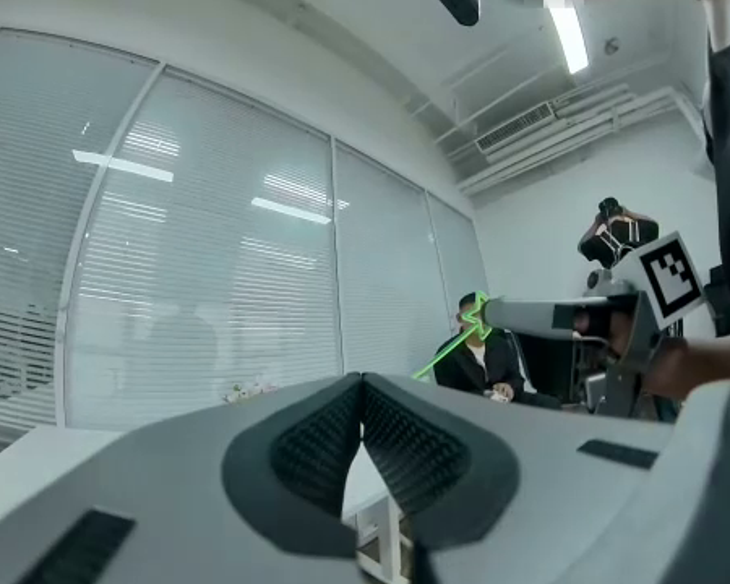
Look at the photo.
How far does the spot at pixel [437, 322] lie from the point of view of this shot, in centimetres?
183 cm
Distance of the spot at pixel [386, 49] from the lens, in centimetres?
159 cm
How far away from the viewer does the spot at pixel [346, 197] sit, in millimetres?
1434 mm
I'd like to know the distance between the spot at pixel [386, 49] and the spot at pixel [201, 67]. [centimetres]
170 cm
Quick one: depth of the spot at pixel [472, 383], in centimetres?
126 cm
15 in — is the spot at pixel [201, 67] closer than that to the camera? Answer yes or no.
no
